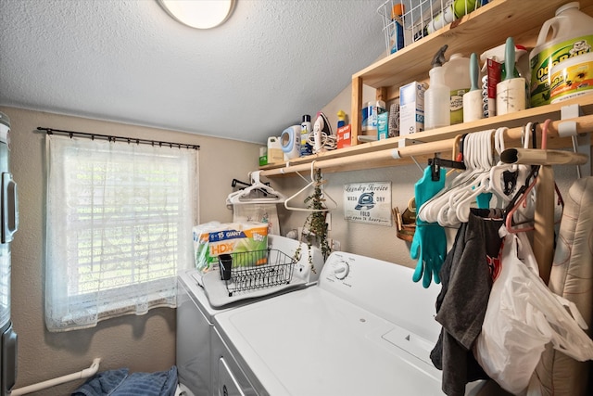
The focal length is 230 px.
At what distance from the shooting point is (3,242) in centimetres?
89

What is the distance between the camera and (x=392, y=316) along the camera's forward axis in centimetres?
94

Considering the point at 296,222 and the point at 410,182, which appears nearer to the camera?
the point at 410,182

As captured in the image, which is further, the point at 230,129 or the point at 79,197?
the point at 230,129

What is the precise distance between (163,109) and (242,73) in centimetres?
58

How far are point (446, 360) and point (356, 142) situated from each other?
0.89 meters

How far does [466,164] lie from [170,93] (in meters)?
1.48

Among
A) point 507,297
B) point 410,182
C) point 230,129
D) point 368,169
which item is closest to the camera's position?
point 507,297

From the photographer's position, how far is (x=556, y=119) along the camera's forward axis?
643 mm

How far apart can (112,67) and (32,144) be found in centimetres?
68

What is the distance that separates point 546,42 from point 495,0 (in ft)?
0.62

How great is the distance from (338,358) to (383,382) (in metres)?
0.14

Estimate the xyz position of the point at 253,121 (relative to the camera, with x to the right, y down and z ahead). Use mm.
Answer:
(-321, -566, 1747)

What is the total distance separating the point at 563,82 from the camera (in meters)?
0.59

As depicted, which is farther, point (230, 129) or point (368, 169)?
point (230, 129)

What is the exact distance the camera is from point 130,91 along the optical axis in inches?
51.0

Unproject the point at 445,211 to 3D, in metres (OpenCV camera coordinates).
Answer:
(0.33, 0.03, 0.52)

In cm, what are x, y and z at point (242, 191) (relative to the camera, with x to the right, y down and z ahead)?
(-42, -5, 180)

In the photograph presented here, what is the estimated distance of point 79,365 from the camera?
1.43m

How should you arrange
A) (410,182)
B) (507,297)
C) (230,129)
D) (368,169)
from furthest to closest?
(230,129) > (368,169) > (410,182) > (507,297)

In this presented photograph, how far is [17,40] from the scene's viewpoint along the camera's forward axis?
958mm

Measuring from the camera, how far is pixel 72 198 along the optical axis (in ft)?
4.51

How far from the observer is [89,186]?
142 centimetres
